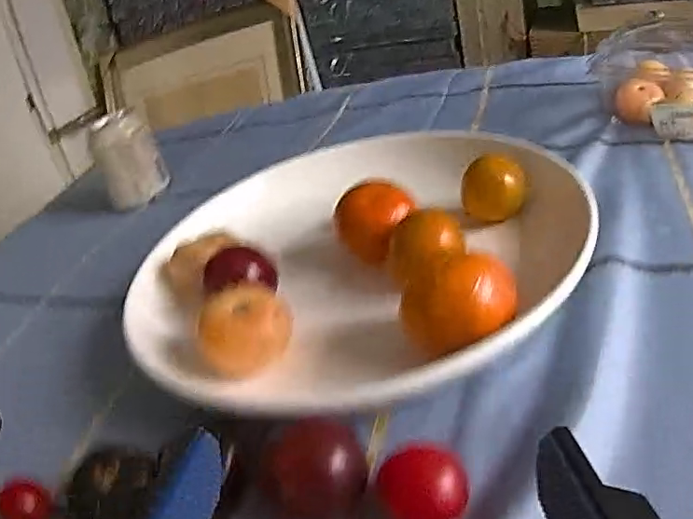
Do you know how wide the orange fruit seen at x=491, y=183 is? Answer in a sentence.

That'd be about 3.9 cm.

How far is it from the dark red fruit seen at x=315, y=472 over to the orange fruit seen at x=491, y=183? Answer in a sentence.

The distance is about 20.4 cm.

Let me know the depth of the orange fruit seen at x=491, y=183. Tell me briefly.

Estimated at 32.3 cm.

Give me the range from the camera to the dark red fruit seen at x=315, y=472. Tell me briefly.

Estimated at 18.8 cm.

